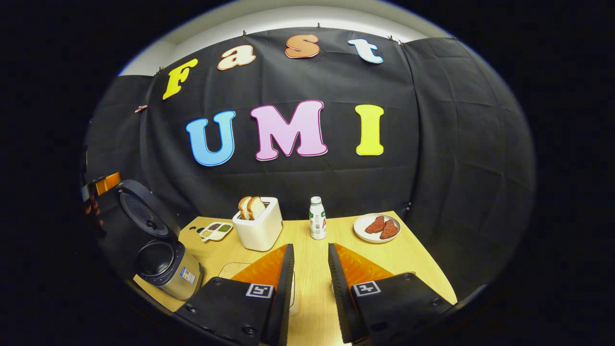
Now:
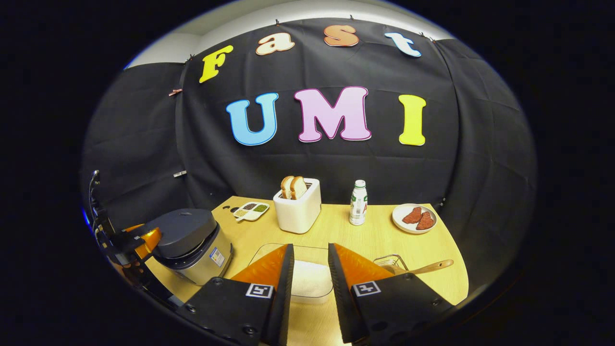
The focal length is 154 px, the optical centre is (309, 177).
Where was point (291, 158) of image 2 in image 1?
[249, 177]
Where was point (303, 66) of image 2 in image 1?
[261, 81]
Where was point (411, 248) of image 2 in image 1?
[377, 257]
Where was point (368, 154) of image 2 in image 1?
[325, 168]
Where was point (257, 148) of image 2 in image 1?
[216, 168]
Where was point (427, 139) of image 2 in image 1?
[385, 147]
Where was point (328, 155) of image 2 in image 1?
[286, 172]
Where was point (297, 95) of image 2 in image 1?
[253, 112]
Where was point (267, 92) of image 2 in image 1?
[225, 110]
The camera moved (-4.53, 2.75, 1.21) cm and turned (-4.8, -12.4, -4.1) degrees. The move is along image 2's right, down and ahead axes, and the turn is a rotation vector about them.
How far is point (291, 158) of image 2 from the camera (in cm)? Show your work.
Same point in image 1: (249, 177)
Lens distortion: small
Without the rotation = (249, 177) rotated by (4.8, 12.4, 4.1) degrees = (285, 161)
Shift in x = 285 − 291 = -6 px, too small to triangulate
Depth ≈ 80.7 cm
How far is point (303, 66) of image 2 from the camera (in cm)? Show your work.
Same point in image 1: (261, 81)
Lens distortion: too large to triangulate
Depth ≈ 60.8 cm
